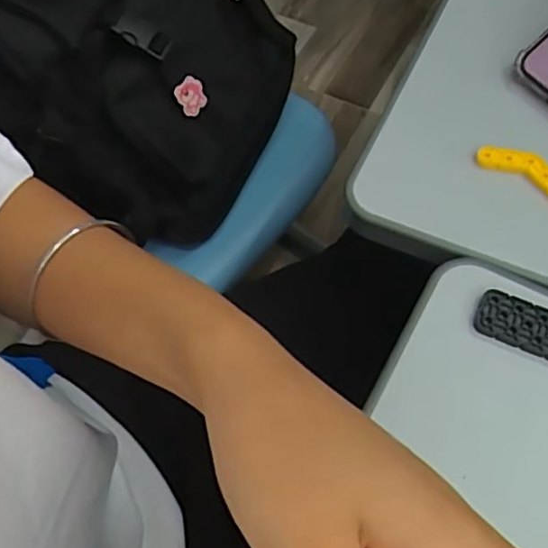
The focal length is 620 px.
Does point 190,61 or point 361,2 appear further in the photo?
point 361,2

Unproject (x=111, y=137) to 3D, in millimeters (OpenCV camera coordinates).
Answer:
(-149, -125, 563)

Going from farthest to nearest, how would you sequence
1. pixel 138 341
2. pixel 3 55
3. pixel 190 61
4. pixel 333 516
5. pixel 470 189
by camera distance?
pixel 470 189
pixel 190 61
pixel 3 55
pixel 138 341
pixel 333 516

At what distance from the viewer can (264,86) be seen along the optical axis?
662 mm

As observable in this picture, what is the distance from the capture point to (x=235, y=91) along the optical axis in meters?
0.635

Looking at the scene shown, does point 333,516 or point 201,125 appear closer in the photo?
point 333,516

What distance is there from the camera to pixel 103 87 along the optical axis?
1.766ft

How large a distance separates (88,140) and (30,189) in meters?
0.250

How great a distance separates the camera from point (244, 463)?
183 millimetres

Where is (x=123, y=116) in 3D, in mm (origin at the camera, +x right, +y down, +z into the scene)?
(-138, -144, 562)

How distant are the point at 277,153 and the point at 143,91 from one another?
0.194 metres

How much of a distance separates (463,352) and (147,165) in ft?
1.222

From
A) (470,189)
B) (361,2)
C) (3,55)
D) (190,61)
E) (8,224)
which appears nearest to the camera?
(8,224)

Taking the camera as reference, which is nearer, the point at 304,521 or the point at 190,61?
the point at 304,521

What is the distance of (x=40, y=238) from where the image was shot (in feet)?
0.947

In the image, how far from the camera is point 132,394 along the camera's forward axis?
0.510m

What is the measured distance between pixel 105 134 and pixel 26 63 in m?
0.088

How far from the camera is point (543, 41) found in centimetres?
40.8

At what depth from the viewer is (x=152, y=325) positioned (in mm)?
228

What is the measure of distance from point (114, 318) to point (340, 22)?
1331mm

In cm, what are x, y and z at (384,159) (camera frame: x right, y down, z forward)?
(12.3, -12.8, 68.4)

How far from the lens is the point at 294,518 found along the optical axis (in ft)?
0.571

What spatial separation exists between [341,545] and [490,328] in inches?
7.18
